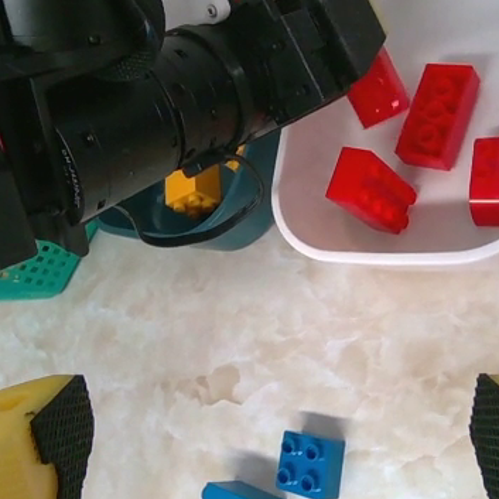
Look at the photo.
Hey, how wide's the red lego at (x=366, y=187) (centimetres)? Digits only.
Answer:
3.3
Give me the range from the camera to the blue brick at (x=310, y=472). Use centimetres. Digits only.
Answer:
30.8
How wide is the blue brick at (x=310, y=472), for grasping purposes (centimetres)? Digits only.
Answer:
3.6
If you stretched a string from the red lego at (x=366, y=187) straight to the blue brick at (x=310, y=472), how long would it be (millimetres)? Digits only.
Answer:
162
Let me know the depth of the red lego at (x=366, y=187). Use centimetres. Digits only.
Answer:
31.0
